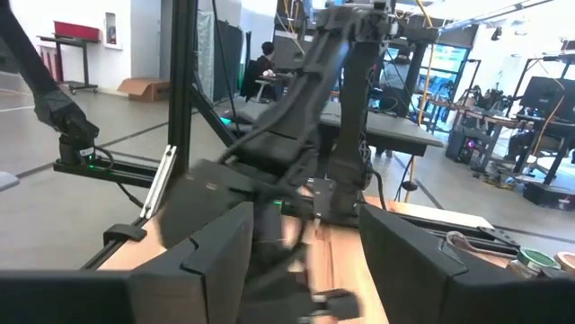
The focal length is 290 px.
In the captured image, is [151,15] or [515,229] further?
[151,15]

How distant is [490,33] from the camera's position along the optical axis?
442.3 centimetres

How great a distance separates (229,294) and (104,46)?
19.803 feet

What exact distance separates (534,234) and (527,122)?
174.6cm

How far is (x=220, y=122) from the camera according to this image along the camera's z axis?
581 millimetres

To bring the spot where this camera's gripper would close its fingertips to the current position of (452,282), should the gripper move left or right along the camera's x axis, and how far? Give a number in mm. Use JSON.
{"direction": "right", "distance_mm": 22}

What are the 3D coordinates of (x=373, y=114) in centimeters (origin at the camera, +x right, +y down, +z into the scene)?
(38.3, -21.3, 126.9)

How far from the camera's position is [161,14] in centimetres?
522.1

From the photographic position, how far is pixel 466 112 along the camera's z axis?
4471 millimetres

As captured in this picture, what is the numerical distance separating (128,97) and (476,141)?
19.219 feet

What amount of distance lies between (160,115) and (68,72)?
6.600ft

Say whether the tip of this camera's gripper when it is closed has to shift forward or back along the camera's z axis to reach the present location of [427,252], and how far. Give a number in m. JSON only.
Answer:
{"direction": "back", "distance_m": 0.042}

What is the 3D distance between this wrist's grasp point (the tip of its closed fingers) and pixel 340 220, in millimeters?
515

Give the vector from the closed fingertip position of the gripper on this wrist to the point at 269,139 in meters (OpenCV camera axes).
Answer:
(-0.027, -0.042, 0.185)

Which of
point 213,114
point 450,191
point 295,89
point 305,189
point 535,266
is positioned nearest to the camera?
point 295,89

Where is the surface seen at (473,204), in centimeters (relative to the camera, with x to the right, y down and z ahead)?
(207.5, 45.2, 318.2)

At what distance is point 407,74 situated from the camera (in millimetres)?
1331

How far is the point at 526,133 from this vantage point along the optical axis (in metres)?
3.789

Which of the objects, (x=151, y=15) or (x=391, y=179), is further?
(x=151, y=15)

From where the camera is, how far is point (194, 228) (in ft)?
0.722

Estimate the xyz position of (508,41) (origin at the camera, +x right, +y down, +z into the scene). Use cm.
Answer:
(332.1, -181.3, 430.2)

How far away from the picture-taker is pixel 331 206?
24.73 inches

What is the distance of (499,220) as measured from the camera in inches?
112.91

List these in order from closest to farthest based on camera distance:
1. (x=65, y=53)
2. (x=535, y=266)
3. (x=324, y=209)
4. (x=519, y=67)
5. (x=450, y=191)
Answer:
(x=535, y=266), (x=324, y=209), (x=450, y=191), (x=519, y=67), (x=65, y=53)

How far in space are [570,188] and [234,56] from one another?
192.52 inches

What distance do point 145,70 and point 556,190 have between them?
6.357 m

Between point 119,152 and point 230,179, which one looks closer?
point 230,179
